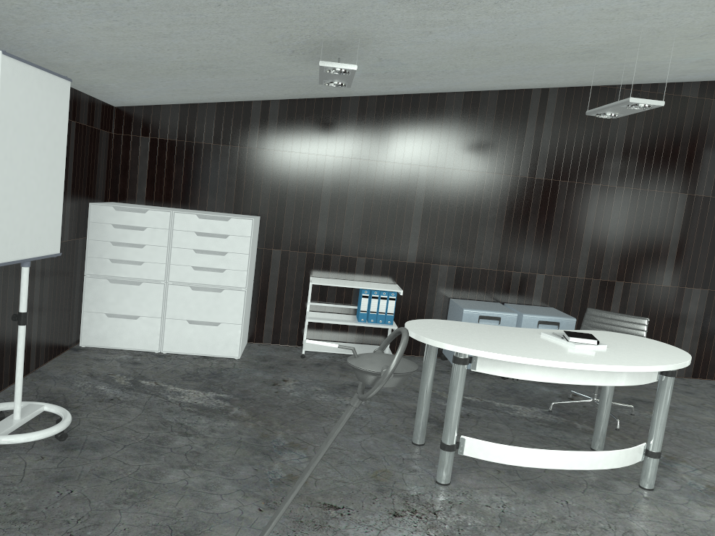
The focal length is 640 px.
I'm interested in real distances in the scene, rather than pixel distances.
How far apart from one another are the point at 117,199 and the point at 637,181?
4.71 m

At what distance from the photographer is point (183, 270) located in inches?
203

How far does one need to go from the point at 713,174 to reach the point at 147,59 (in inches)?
199

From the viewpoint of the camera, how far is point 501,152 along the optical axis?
19.1 ft

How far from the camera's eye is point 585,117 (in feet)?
19.1

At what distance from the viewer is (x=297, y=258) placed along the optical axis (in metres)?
5.81

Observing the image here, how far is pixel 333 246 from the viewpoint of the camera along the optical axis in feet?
19.1

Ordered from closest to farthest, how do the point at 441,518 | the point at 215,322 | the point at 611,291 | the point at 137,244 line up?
1. the point at 441,518
2. the point at 215,322
3. the point at 137,244
4. the point at 611,291

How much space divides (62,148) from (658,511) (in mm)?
3643

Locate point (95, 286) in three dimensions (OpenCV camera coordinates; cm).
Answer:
(-210, 14, 514)

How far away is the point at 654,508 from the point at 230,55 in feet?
11.3

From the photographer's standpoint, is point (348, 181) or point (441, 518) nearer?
point (441, 518)

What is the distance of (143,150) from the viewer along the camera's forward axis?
561 centimetres

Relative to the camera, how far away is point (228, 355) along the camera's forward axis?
5.30 meters

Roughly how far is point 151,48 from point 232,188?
2.18 m

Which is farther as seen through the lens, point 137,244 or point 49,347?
point 137,244

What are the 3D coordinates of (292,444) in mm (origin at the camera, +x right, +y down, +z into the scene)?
(-367, 1000, 3638)

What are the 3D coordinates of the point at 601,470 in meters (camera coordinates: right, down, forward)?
(1.41, 1.17, 3.71)

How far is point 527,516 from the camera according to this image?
307 centimetres

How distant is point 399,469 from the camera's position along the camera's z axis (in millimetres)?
3452

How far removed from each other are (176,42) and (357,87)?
2.05 m

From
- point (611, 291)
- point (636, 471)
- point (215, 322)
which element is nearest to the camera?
point (636, 471)

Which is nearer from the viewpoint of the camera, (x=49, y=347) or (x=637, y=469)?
(x=637, y=469)
